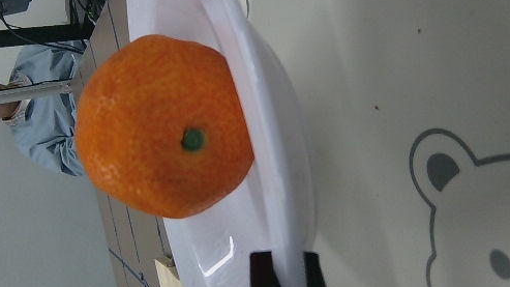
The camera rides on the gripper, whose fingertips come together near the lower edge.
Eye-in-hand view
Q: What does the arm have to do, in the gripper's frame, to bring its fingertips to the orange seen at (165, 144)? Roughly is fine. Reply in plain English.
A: 0.04m to the left, 0.05m up and 0.01m forward to reach the orange seen at (165, 144).
